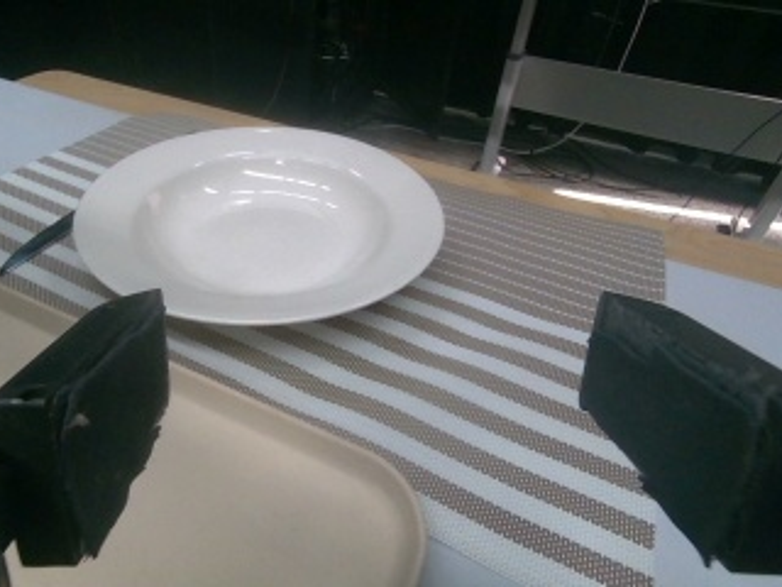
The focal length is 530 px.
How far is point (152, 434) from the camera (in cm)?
8.4
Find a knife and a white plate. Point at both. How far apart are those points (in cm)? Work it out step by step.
Knife: at (57, 228), depth ≈ 34.4 cm
White plate: at (277, 223), depth ≈ 34.9 cm
Difference across the image ≈ 14.3 cm
Depth difference = 34.9 − 34.4 = 0.5 cm
Distance = √(difference across the image² + depth difference²) = √(14.3² + 0.5²) = 14.3 cm
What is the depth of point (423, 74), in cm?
170.1
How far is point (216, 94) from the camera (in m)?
1.54
